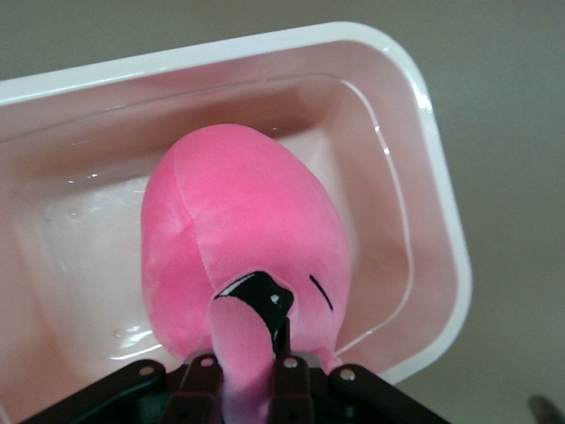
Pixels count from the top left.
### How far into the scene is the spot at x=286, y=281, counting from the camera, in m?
0.170 m

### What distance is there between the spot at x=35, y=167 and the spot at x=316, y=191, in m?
0.222 m

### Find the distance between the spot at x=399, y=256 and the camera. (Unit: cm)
28.6 cm

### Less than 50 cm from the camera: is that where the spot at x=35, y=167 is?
yes

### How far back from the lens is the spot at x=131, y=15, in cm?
31.2 cm

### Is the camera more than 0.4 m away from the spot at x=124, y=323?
no

